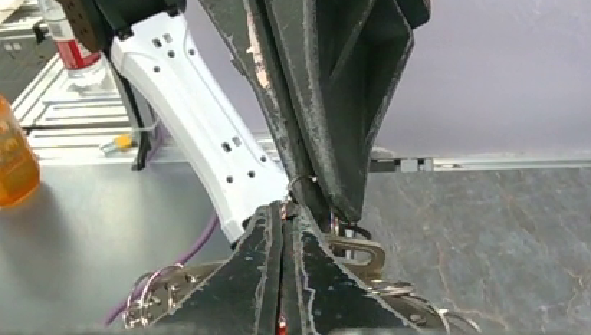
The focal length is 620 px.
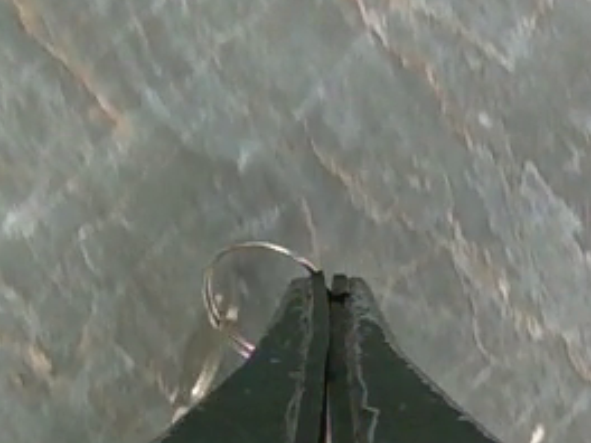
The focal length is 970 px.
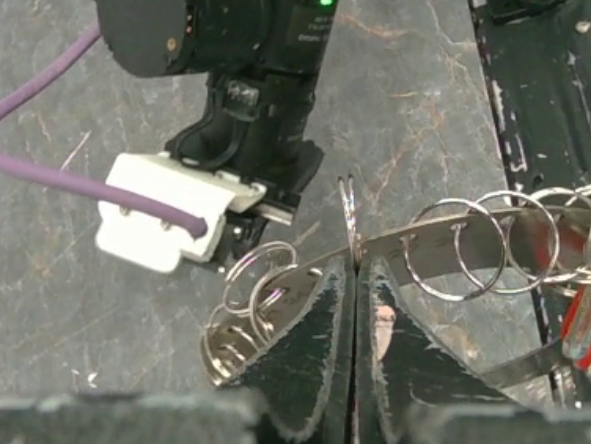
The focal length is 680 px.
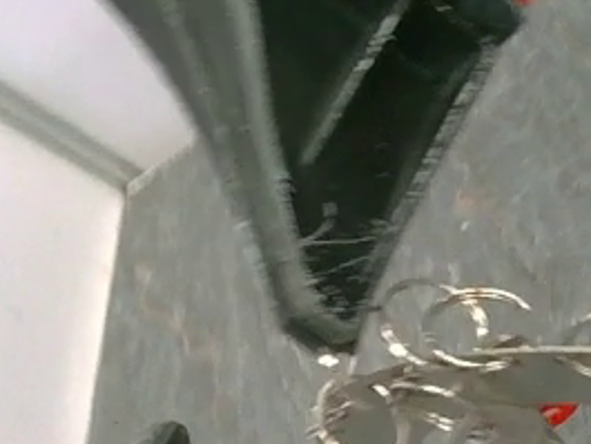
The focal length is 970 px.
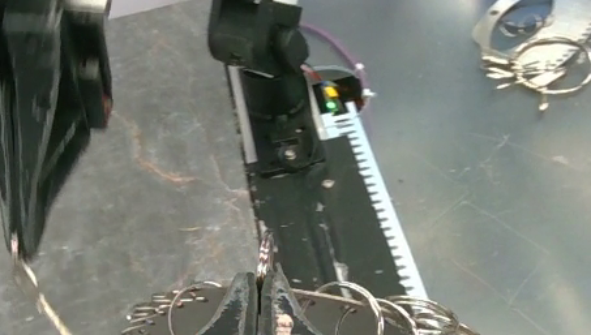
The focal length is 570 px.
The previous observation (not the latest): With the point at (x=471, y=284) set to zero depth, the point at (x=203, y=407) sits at fifteen centimetres.
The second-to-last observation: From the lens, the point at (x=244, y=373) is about seventy-eight centimetres away.
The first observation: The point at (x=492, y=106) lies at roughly seventy-eight centimetres from the camera.
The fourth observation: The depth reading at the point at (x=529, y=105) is sixty-nine centimetres.
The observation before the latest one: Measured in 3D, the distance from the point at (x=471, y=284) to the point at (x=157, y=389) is thirty-four centimetres.
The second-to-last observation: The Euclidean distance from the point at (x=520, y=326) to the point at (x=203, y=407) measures thirty-one centimetres.
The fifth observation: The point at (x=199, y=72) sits seventy-one centimetres from the camera.
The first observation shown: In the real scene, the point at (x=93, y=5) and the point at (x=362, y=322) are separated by forty-seven centimetres, point to point.
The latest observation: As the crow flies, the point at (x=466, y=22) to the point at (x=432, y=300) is thirty-nine centimetres.
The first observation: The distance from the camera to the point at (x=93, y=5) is forty-nine centimetres.
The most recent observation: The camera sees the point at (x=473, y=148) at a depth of fifty-eight centimetres.
